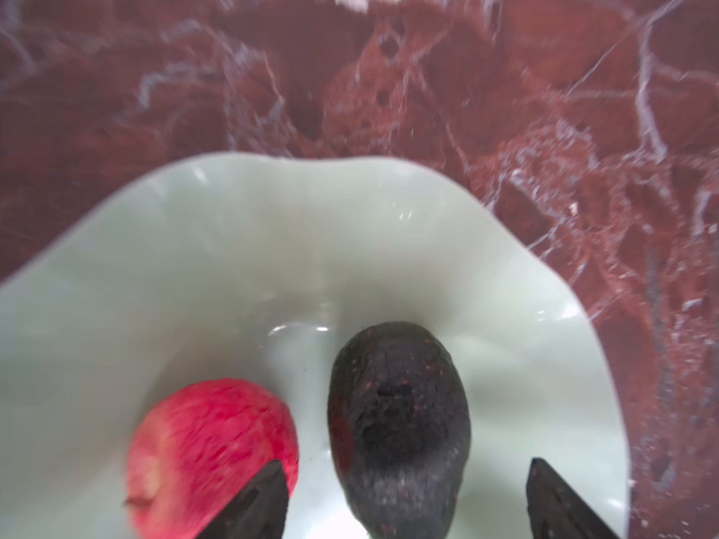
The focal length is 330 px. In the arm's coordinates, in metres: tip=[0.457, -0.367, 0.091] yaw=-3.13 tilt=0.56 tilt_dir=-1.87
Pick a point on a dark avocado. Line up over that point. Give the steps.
Dark avocado: at (396, 405)
Going straight down, the gripper lands at: (394, 459)
Error right in the image ≈ 0.001 m
Error up in the image ≈ 0.016 m
Image right, in the arm's axes = (cos(yaw), sin(yaw)) = (cos(-3.13), sin(-3.13)) = (-1.000, -0.012)
Image up, in the arm's axes = (-sin(yaw), cos(yaw)) = (0.012, -1.000)
Move = error right * image right + error up * image up = 0.001 * (-1.000, -0.012) + 0.016 * (0.012, -1.000) = (-0.001, -0.016) m
New position = tip + move = (0.457, -0.367) + (-0.001, -0.016) = (0.456, -0.383) m
Length of the move = sqrt((-0.001)^2 + (-0.016)^2) = 0.016 m
Lined up to begin with (within 0.02 m)? 0.016 < 0.02, so yes
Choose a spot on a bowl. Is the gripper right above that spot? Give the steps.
Bowl: at (230, 267)
Going straight down, the gripper lands at: (394, 459)
Error right in the image ≈ -0.057 m
Error up in the image ≈ 0.061 m
Image right, in the arm's axes = (cos(yaw), sin(yaw)) = (cos(-3.13), sin(-3.13)) = (-1.000, -0.012)
Image up, in the arm's axes = (-sin(yaw), cos(yaw)) = (0.012, -1.000)
Move = error right * image right + error up * image up = -0.057 * (-1.000, -0.012) + 0.061 * (0.012, -1.000) = (0.058, -0.060) m
New position = tip + move = (0.457, -0.367) + (0.058, -0.060) = (0.515, -0.427) m
Length of the move = sqrt(0.058^2 + (-0.060)^2) = 0.083 m
Lined up (within 0.02 m)? 0.083 >= 0.02, so no
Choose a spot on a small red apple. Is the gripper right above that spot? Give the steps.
Small red apple: at (220, 428)
Going straight down, the gripper lands at: (394, 459)
Error right in the image ≈ -0.057 m
Error up in the image ≈ 0.010 m
Image right, in the arm's axes = (cos(yaw), sin(yaw)) = (cos(-3.13), sin(-3.13)) = (-1.000, -0.012)
Image up, in the arm's axes = (-sin(yaw), cos(yaw)) = (0.012, -1.000)
Move = error right * image right + error up * image up = -0.057 * (-1.000, -0.012) + 0.010 * (0.012, -1.000) = (0.057, -0.009) m
New position = tip + move = (0.457, -0.367) + (0.057, -0.009) = (0.514, -0.376) m
Length of the move = sqrt(0.057^2 + (-0.009)^2) = 0.058 m
Lined up (within 0.02 m)? 0.058 >= 0.02, so no
